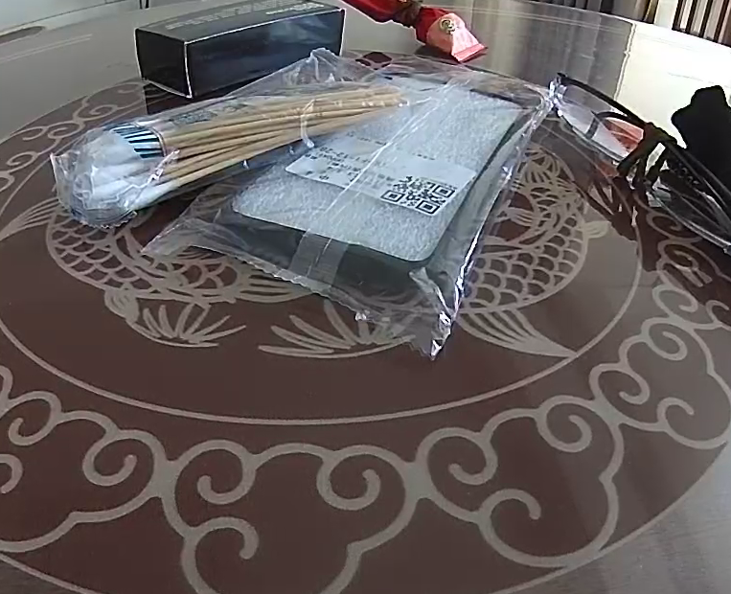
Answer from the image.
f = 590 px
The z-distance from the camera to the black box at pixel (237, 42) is 29.2 cm.
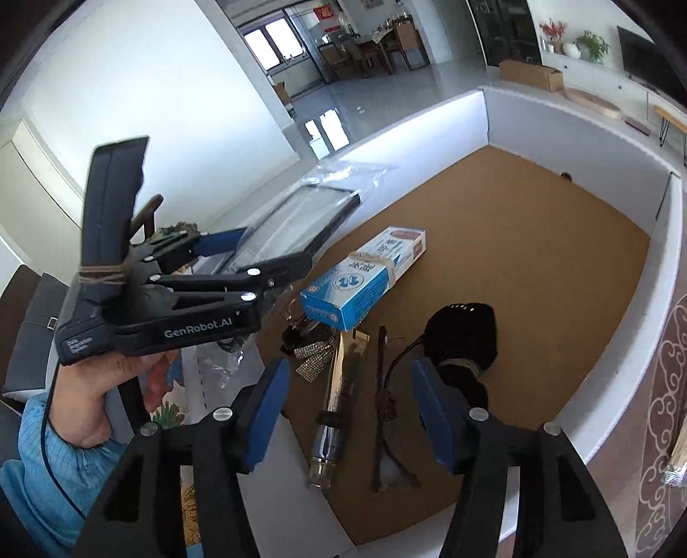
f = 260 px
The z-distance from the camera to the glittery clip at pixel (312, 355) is 22.7 cm.
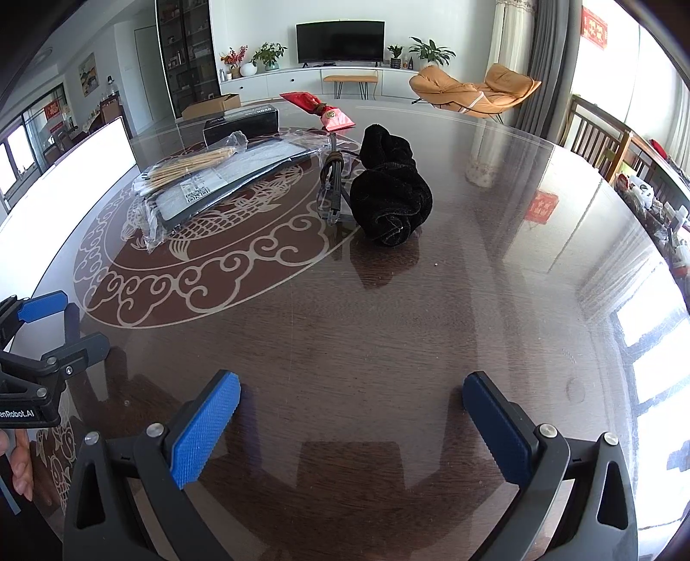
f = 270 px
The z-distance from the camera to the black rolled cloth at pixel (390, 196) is 16.0 cm.
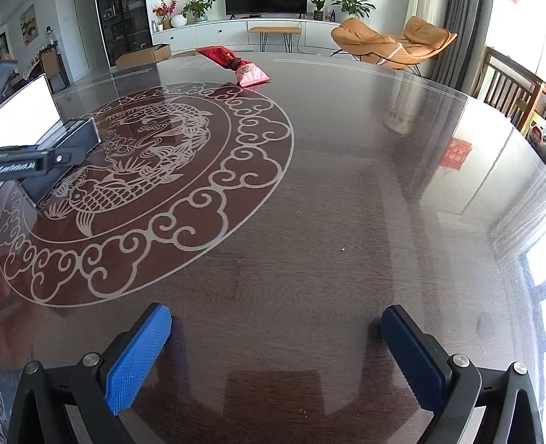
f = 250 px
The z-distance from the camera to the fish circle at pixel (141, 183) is 18.2 cm.
